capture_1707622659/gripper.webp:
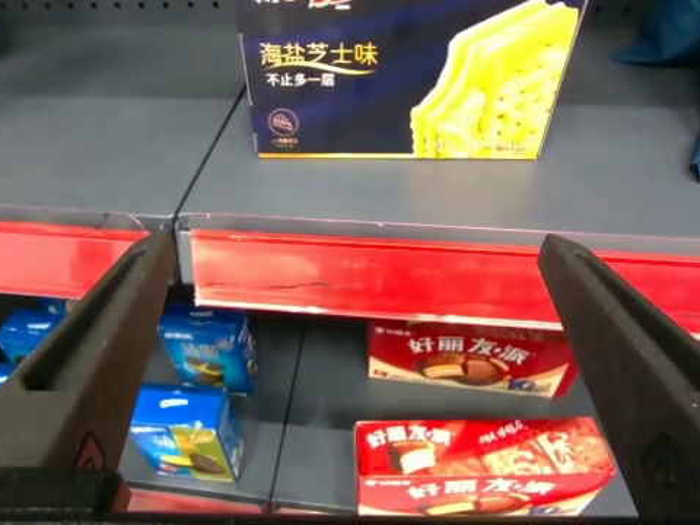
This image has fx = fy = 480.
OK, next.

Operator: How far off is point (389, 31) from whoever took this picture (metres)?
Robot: 0.259 m
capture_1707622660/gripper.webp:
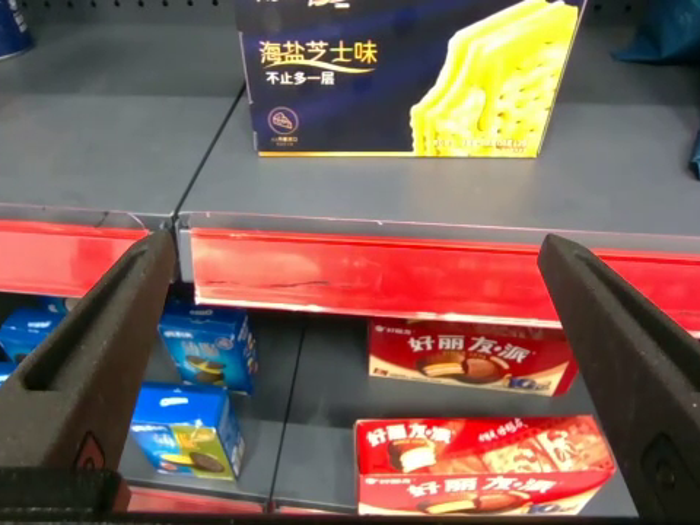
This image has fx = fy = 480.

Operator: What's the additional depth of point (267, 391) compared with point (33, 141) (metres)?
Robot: 0.330 m
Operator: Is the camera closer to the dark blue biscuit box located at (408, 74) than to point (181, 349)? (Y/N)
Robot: Y
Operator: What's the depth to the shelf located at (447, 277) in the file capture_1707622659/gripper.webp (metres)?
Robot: 0.259 m
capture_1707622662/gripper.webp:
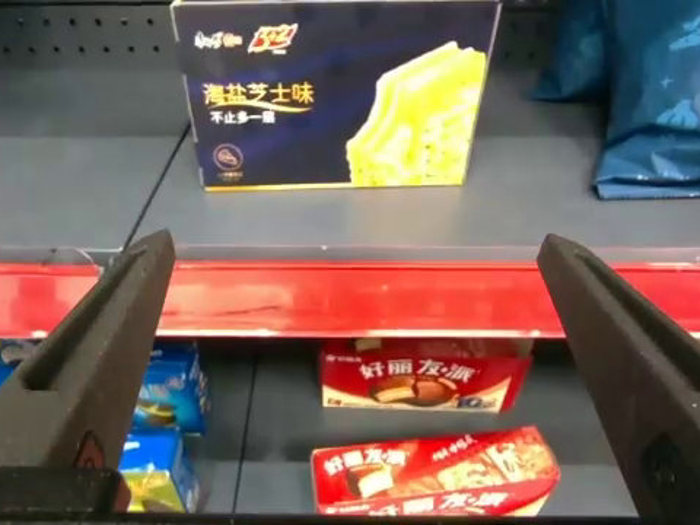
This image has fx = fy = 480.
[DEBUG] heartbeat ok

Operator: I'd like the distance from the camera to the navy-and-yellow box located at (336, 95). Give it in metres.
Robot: 0.295 m
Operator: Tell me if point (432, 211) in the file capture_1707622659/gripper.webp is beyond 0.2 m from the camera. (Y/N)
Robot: Y
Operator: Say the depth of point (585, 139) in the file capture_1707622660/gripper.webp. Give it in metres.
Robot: 0.330 m
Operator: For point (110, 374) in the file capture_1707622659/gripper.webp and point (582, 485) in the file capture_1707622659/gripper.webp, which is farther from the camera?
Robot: point (582, 485) in the file capture_1707622659/gripper.webp
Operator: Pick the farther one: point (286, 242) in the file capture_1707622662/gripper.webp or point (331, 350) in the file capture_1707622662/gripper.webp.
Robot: point (331, 350) in the file capture_1707622662/gripper.webp
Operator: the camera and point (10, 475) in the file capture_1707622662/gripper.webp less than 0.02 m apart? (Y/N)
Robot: N
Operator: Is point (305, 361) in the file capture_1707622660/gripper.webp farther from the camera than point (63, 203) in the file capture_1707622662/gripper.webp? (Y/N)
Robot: Y
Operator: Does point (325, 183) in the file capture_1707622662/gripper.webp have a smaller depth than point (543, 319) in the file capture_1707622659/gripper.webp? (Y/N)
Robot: N
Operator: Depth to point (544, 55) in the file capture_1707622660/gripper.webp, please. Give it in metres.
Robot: 0.278 m
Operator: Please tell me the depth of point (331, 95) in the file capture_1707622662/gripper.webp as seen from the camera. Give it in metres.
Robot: 0.295 m
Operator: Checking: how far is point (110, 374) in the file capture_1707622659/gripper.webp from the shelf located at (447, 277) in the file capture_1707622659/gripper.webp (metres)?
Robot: 0.201 m
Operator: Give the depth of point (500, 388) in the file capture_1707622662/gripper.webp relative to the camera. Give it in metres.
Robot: 0.651 m
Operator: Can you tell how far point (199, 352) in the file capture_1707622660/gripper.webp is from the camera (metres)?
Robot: 0.564 m
